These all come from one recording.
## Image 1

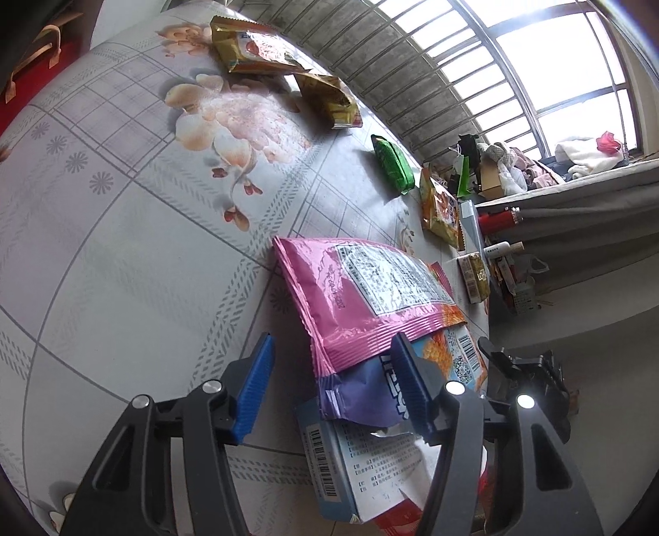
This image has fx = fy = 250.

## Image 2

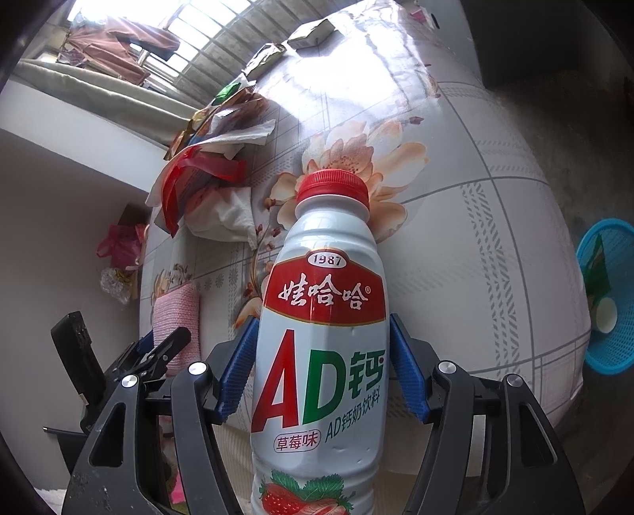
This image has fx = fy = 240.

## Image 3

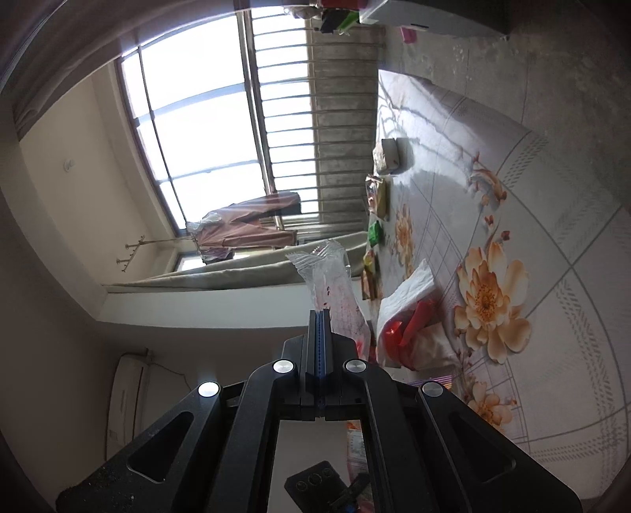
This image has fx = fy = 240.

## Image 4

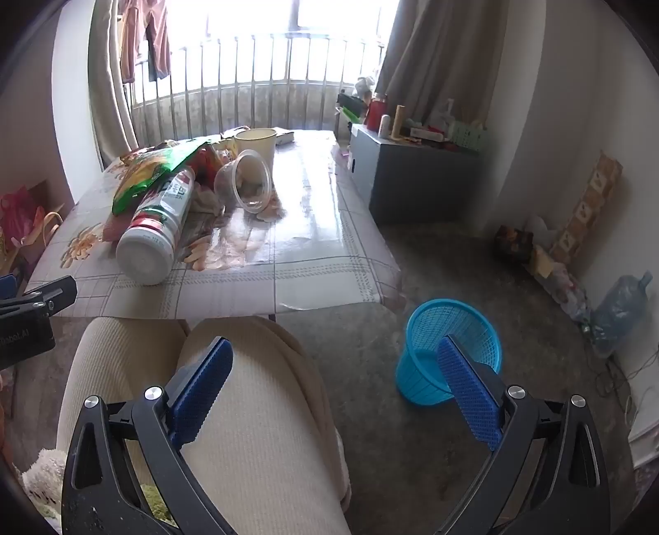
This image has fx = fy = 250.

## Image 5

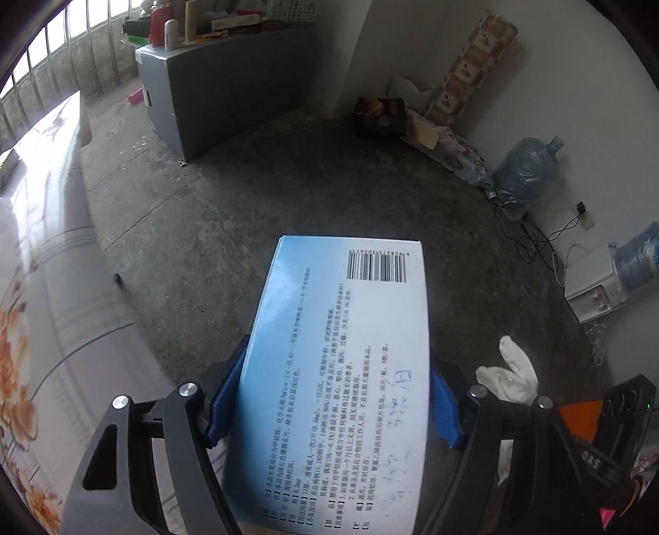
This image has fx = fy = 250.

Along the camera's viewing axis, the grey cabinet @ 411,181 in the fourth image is 1.047 metres out.
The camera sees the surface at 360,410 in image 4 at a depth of 0.585 metres.
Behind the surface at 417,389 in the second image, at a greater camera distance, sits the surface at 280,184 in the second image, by 0.142 metres.
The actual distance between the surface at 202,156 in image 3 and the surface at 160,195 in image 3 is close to 0.789 metres.
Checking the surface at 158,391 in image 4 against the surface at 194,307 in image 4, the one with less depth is the surface at 158,391 in image 4.
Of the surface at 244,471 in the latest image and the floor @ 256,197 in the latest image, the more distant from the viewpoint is the floor @ 256,197 in the latest image.
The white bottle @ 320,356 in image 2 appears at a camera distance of 0.076 metres.
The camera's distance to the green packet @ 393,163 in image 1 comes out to 0.261 metres.
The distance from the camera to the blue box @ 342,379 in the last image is 0.087 metres.
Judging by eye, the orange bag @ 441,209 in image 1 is 0.312 metres from the camera.
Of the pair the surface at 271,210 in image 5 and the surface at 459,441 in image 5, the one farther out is the surface at 271,210 in image 5.
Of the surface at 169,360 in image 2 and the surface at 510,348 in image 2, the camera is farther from the surface at 169,360 in image 2.
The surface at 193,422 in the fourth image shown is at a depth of 0.068 metres.
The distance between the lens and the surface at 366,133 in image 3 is 1.954 metres.
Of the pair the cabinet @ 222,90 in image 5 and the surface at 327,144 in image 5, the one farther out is the surface at 327,144 in image 5.
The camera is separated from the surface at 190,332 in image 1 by 0.108 metres.
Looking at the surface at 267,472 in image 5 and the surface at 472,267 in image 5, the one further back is the surface at 472,267 in image 5.
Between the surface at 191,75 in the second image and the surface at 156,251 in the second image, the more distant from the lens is the surface at 191,75 in the second image.
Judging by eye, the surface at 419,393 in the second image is 0.067 metres from the camera.
